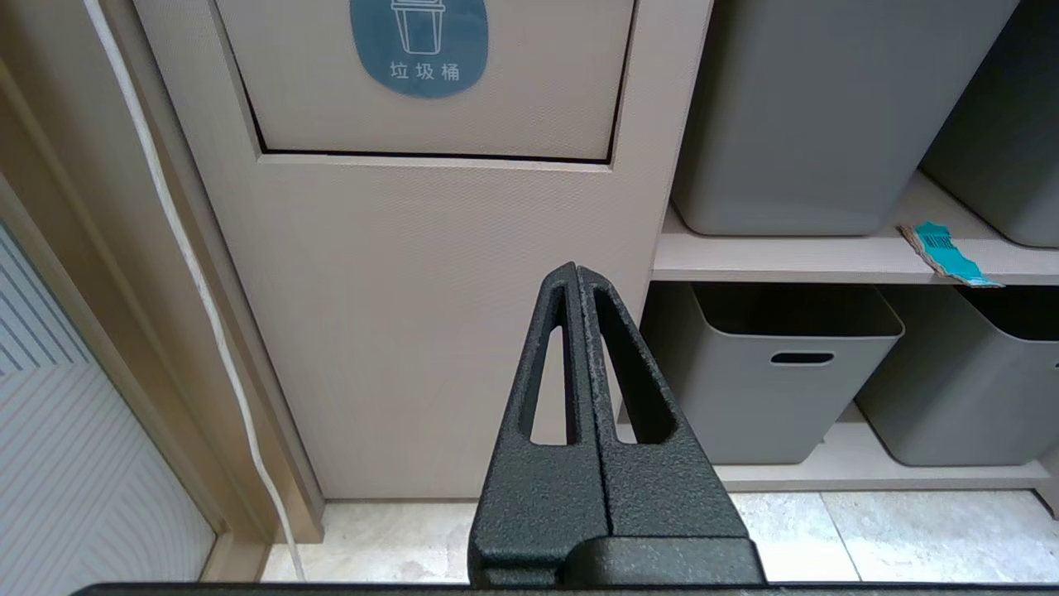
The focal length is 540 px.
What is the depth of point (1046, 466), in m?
0.879
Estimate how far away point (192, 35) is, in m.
0.394
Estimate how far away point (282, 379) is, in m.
0.638
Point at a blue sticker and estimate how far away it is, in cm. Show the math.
Location: (420, 38)
Endpoints: (356, 49), (487, 49)
Size in pixels = 487 - 356 = 131 px
Real size ≈ 10.1 cm
Distance = focal length * real size / size in pixels = 540 * 10.1 / 131 = 41.6 cm
